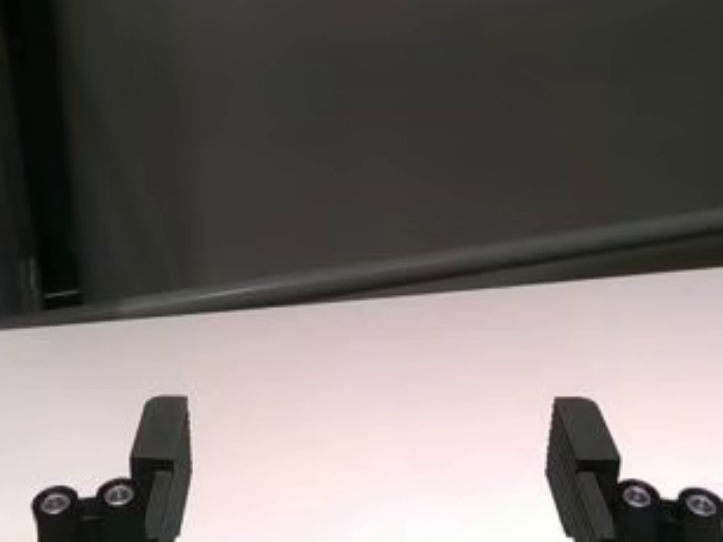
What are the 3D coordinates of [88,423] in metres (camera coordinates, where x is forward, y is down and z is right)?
(0.370, 0.060, -0.109)

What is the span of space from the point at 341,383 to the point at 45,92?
556 millimetres

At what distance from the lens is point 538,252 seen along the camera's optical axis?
807 mm

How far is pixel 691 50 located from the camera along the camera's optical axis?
3.226 ft

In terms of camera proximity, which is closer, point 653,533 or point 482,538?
point 653,533

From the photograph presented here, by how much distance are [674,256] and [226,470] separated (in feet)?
2.24

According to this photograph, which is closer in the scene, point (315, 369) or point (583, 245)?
point (315, 369)

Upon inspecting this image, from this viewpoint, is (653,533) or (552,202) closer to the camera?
(653,533)

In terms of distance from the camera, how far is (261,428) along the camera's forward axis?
0.37 meters

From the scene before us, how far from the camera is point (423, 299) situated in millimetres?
465

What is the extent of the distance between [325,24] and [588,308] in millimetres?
485

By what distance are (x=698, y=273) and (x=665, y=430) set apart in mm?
149

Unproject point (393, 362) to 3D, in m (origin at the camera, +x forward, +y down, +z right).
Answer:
(0.413, 0.039, 0.014)

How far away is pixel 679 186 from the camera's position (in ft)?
3.46

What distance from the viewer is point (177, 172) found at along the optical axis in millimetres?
867

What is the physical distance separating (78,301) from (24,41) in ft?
0.88

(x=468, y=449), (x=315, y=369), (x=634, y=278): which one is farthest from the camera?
(x=634, y=278)

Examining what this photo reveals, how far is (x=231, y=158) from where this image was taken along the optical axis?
34.49 inches

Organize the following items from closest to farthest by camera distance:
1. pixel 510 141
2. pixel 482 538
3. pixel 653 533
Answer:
pixel 653 533 < pixel 482 538 < pixel 510 141

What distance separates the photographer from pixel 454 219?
0.98 m

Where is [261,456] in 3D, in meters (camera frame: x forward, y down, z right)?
(0.352, 0.069, -0.038)

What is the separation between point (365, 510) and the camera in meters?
0.33

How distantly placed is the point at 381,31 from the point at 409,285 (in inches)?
10.02
